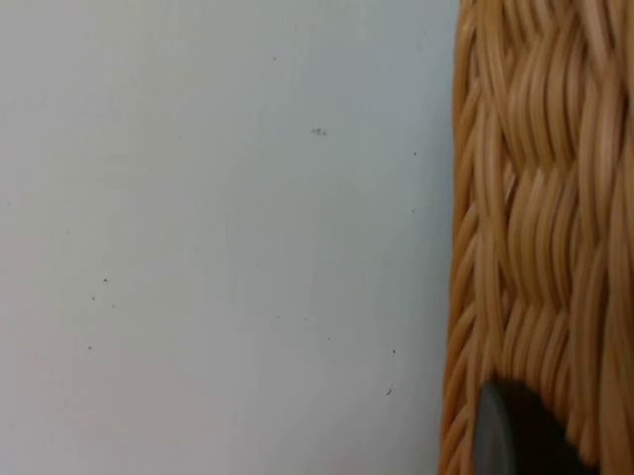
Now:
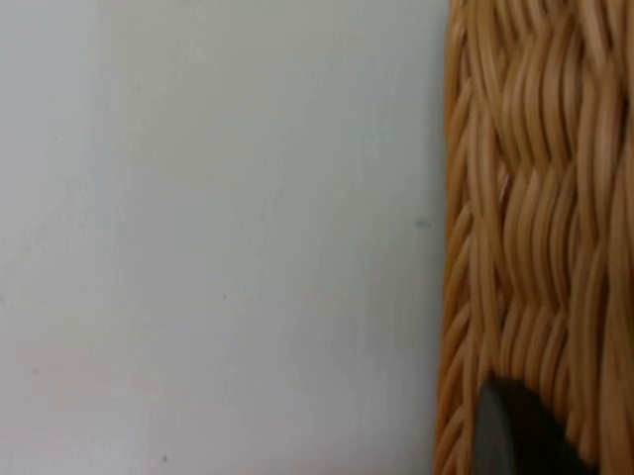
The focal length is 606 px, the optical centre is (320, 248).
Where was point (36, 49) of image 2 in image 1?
out of view
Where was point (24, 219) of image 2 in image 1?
out of view
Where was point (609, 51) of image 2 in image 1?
moved
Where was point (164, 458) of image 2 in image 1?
[105, 281]
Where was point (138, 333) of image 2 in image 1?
[83, 186]
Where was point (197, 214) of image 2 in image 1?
[128, 102]
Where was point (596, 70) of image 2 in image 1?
moved
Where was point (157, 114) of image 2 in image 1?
[96, 25]
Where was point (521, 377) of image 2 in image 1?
moved
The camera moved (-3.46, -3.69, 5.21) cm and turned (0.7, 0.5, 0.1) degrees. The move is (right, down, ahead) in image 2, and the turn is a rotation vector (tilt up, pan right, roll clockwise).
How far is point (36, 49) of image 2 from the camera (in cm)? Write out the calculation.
Match in image 1: out of view, so can't triangulate
Estimated depth ≈ 12.8 cm
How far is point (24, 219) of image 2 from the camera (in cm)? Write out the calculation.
Match in image 1: out of view, so can't triangulate
Estimated depth ≈ 12.8 cm
